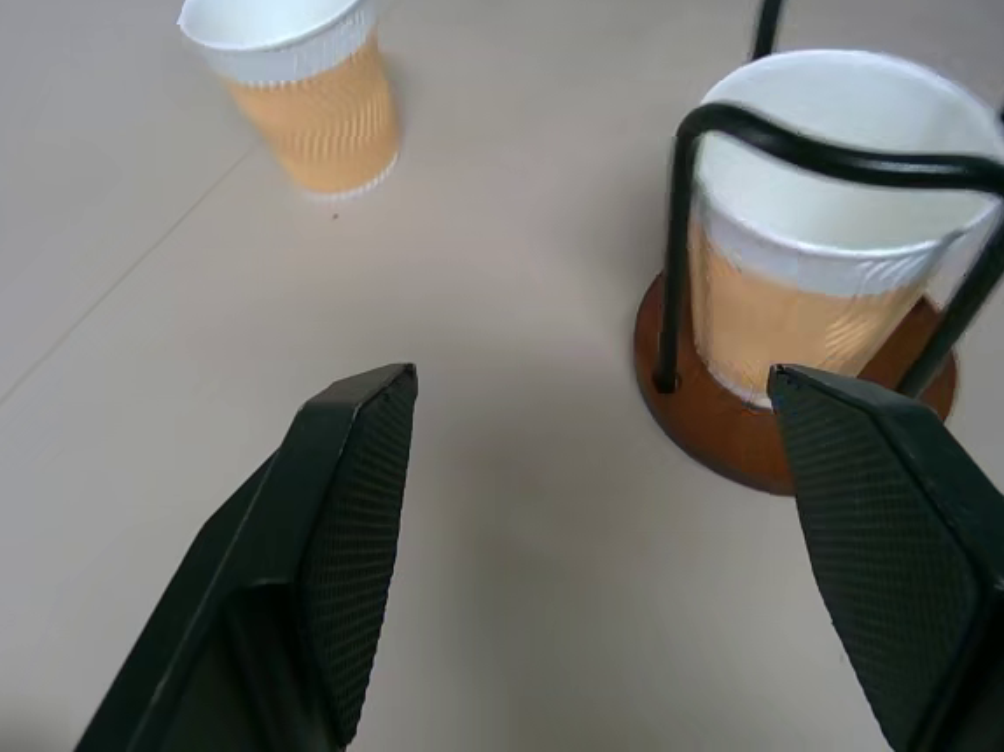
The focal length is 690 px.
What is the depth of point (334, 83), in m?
0.27
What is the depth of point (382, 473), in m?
0.08
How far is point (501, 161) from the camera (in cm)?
32.7
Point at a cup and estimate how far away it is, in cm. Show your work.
Pixel: (278, 21)
Endpoints: (246, 114), (375, 18)
Size in the image = √((375 - 246)² + (114 - 18)²) = 161 px
Real size ≈ 6.6 cm
Depth = focal length · real size / size in the image = 690 · 6.6 / 161 = 28.3 cm
